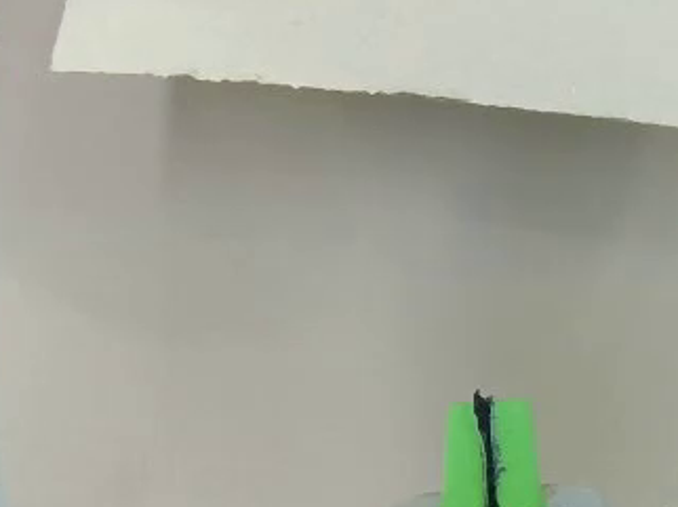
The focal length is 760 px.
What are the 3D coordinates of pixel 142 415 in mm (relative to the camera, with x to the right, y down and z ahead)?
(-130, 106, 484)

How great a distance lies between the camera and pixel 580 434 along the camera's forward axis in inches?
16.06

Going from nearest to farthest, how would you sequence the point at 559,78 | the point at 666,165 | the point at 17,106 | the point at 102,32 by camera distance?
the point at 559,78, the point at 102,32, the point at 666,165, the point at 17,106

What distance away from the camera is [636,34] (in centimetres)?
24.0

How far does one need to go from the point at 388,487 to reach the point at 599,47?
29.9 cm

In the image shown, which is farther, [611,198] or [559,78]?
[611,198]

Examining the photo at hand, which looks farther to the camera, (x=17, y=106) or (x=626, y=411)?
(x=17, y=106)

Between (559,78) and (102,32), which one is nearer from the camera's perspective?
(559,78)

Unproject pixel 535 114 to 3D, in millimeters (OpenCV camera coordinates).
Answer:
(102, -72, 382)

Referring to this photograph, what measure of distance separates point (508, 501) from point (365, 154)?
0.307 m

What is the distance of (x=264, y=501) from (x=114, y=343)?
138mm

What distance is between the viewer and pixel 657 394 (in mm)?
392

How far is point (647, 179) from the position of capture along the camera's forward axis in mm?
373

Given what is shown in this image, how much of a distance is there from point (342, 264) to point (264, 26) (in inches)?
7.12

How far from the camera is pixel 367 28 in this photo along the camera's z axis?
262 mm

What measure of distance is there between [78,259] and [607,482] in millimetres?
352

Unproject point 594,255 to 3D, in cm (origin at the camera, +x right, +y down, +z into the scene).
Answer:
(13.5, 0.2, 38.8)

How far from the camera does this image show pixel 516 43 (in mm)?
249

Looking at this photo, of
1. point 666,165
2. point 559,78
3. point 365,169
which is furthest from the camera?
point 365,169

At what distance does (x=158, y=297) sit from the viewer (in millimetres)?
462

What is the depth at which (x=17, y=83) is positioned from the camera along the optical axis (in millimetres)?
465

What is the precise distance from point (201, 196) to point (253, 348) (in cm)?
9.4

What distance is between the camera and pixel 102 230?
46.5cm
